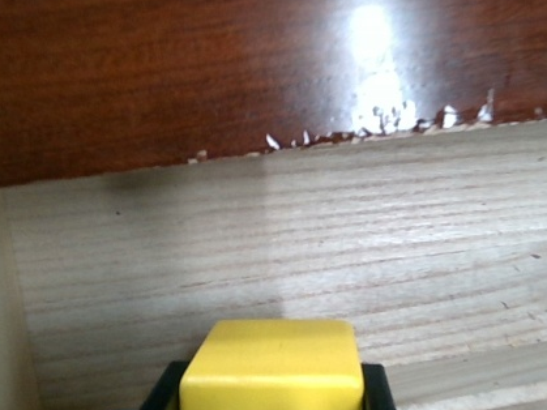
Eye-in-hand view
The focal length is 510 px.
How far off is the spot at pixel column 417, row 227 from whoever took this picture?
(A) 9.2 cm (B) 24.5 cm (C) 15.0 cm (D) 40.0 cm
Answer:
B
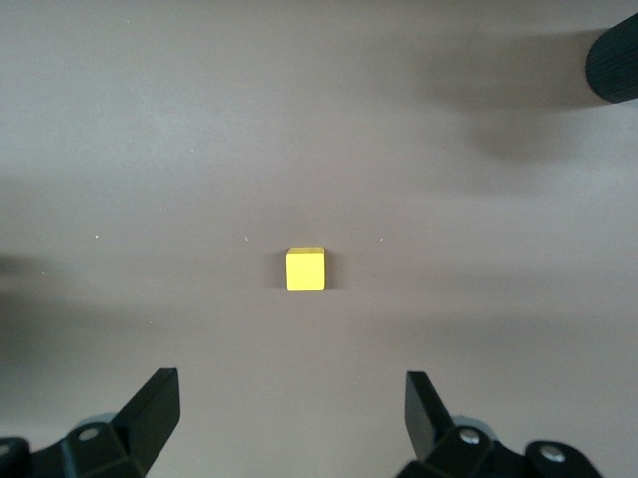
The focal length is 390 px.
How far off is the small bright yellow cube located at column 305, row 269 from whoever took this picture?
(A) 51.0 cm (B) 79.5 cm
Answer:
A
